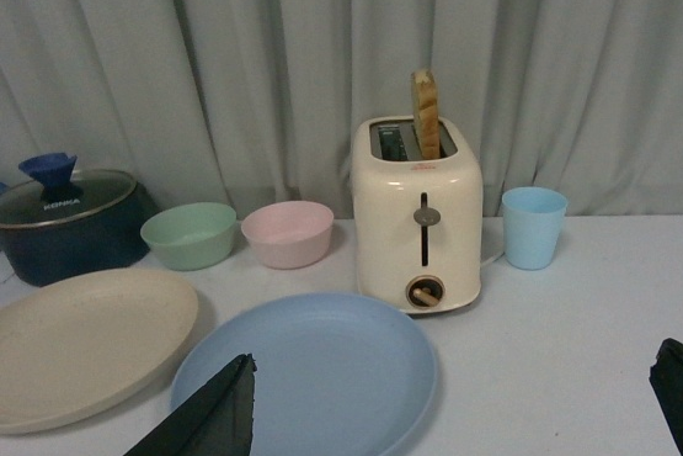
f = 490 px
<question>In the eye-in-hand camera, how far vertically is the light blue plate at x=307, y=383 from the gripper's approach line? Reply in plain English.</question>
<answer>I'd say 26 centimetres down.</answer>
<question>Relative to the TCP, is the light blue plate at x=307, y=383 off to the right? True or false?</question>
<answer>False.</answer>
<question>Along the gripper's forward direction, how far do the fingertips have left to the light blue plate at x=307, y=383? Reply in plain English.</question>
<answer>24 centimetres or so.</answer>
